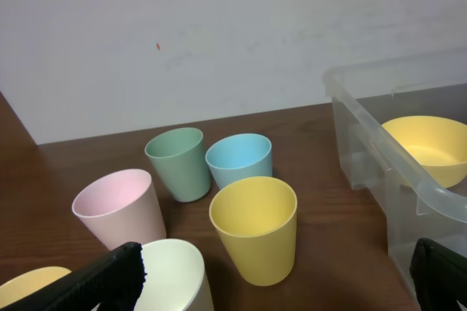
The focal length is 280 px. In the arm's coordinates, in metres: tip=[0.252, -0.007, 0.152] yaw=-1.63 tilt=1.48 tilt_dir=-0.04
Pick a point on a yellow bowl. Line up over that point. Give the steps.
Yellow bowl: pixel (439, 141)
Where the gripper would land: below the image
Error right in the image ~ 0.207 m
Error up in the image ~ 0.261 m
Image right, in the arm's axes = (cos(yaw), sin(yaw)) = (cos(-1.63), sin(-1.63)) = (-0.059, -0.998)
Image up, in the arm's axes = (-sin(yaw), cos(yaw)) = (0.998, -0.059)
Move = error right * image right + error up * image up = 0.207 * (-0.059, -0.998) + 0.261 * (0.998, -0.059) = (0.248, -0.222) m
Goal = tip + move = (0.252, -0.007) + (0.248, -0.222) = (0.500, -0.229) m
Length of the move = sqrt(0.248**2 + (-0.222)**2) = 0.333 m
Already lined up (within 0.02 m)? 0.333 >= 0.02, so no
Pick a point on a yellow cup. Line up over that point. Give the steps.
Yellow cup: pixel (253, 206)
Where the gripper would land: below the image
Error right in the image ~ -0.031 m
Error up in the image ~ 0.151 m
Image right, in the arm's axes = (cos(yaw), sin(yaw)) = (cos(-1.63), sin(-1.63)) = (-0.059, -0.998)
Image up, in the arm's axes = (-sin(yaw), cos(yaw)) = (0.998, -0.059)
Move = error right * image right + error up * image up = -0.031 * (-0.059, -0.998) + 0.151 * (0.998, -0.059) = (0.153, 0.022) m
Goal = tip + move = (0.252, -0.007) + (0.153, 0.022) = (0.405, 0.015) m
Length of the move = sqrt(0.153**2 + 0.022**2) = 0.155 m
Already lined up (within 0.02 m)? 0.155 >= 0.02, so no
